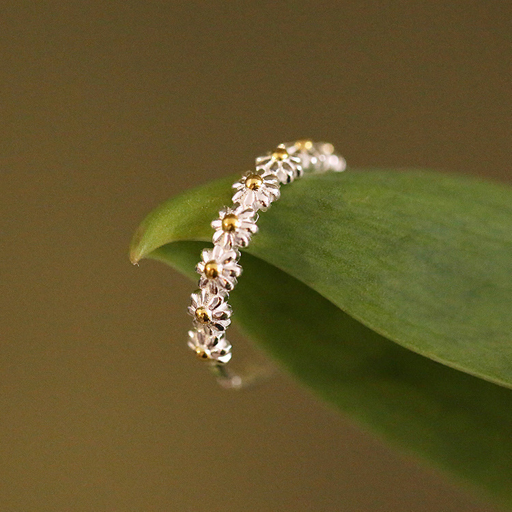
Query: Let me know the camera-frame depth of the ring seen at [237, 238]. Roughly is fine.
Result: approximately 3 in
